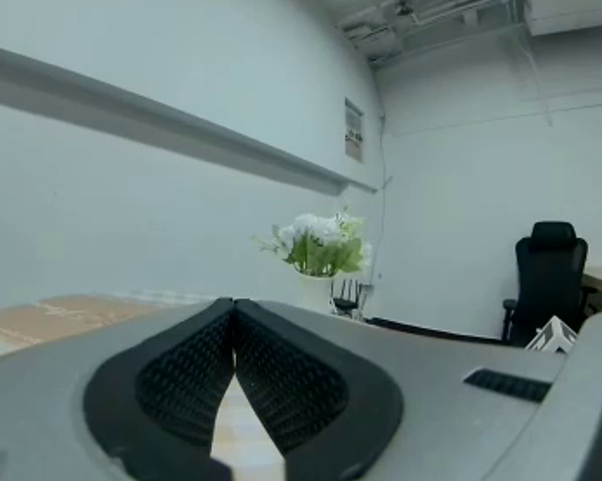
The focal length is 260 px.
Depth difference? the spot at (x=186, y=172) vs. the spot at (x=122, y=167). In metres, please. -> 0.27 meters
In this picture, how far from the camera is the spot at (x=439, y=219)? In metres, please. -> 2.65 meters
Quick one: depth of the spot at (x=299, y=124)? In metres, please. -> 1.65 meters
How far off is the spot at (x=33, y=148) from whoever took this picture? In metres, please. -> 0.60 meters
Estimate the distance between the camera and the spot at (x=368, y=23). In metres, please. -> 2.07 meters
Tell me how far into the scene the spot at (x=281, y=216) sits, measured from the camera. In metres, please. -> 1.84 meters
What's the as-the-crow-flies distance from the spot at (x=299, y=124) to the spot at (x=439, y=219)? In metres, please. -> 1.82 meters
